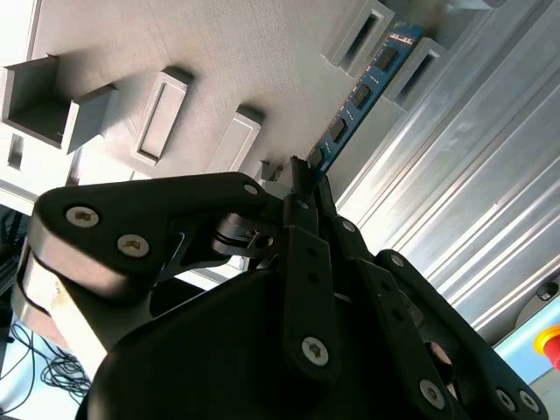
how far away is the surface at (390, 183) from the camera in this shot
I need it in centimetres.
Around 24.2 centimeters.

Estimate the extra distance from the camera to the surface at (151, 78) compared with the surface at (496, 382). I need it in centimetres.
Around 11.9 centimeters.

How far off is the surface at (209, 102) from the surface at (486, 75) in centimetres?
Around 16.6 centimeters.

